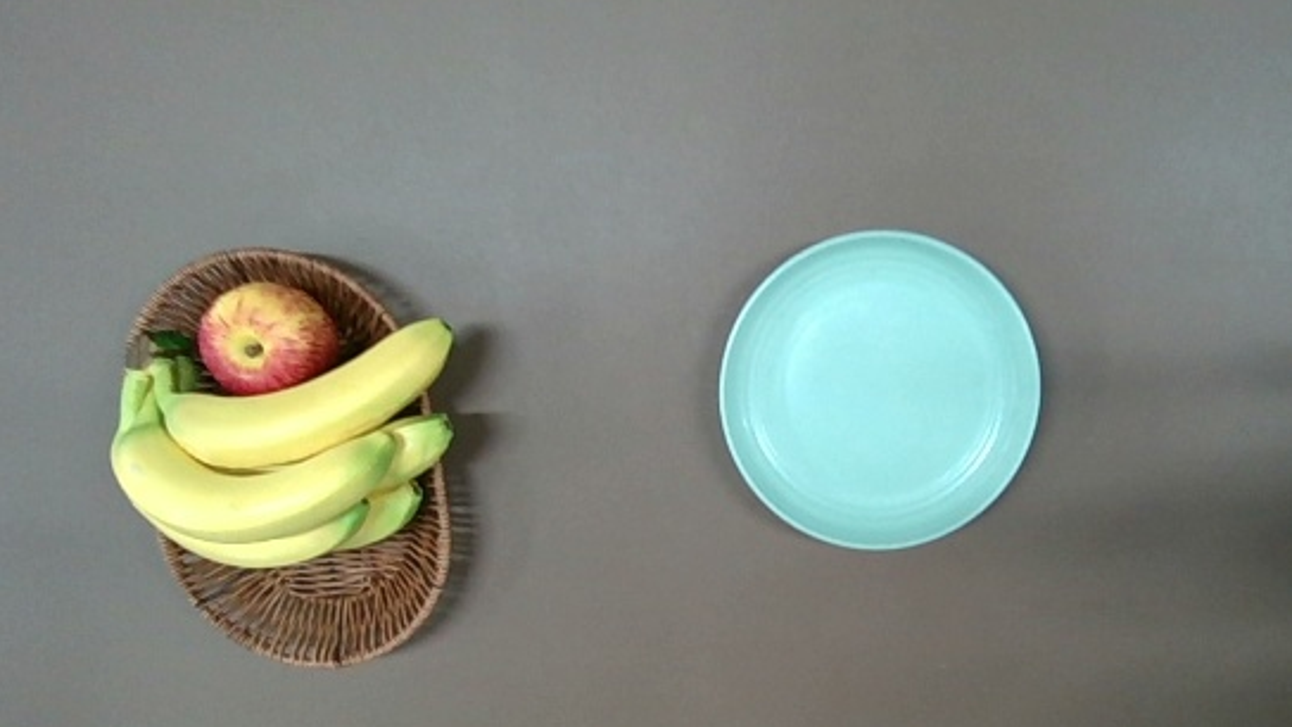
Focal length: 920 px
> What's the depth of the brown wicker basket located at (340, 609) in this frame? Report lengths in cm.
I'd say 64.5 cm.
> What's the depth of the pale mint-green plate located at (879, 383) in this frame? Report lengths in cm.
I'd say 59.2 cm.
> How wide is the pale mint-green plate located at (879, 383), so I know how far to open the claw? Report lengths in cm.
That'd be about 19.8 cm.
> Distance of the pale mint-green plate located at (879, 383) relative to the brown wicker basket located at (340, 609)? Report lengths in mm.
Roughly 406 mm.
